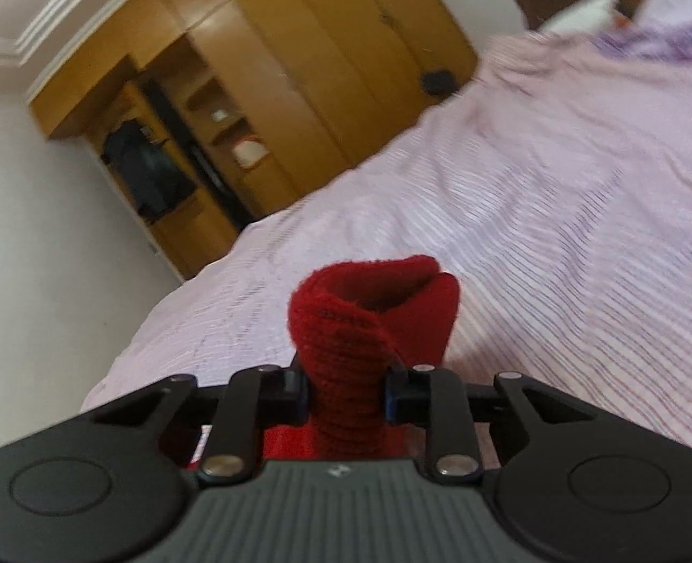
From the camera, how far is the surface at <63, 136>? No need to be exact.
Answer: 103 inches
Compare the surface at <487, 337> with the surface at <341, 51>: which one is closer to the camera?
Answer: the surface at <487, 337>
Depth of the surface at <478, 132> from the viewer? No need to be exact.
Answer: 30 inches
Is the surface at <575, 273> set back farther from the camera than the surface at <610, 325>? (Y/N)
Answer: Y
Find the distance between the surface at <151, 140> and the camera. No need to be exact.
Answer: 106 inches
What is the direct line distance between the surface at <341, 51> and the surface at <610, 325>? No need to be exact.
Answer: 100 inches
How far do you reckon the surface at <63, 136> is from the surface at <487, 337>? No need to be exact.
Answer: 143 inches
